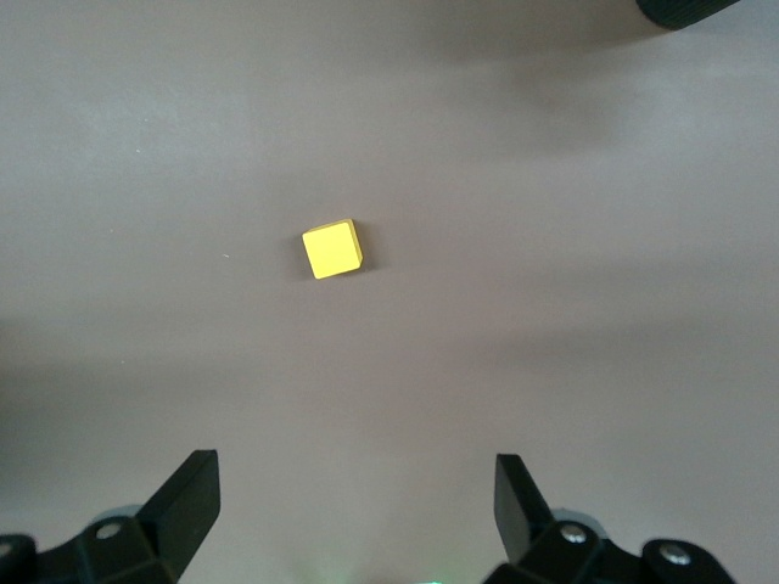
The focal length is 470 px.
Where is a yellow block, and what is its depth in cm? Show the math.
Pixel: (331, 243)
Opposite edges: (308, 256), (358, 242)
Span in the image = √((358 - 308)² + (256 - 242)²) = 52 px
Real span ≈ 5.4 cm
Distance = focal length · real span / span in the image = 470 · 5.4 / 52 = 48.8 cm
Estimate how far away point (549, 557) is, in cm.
9.7
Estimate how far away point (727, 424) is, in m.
0.58
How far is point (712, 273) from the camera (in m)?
0.54
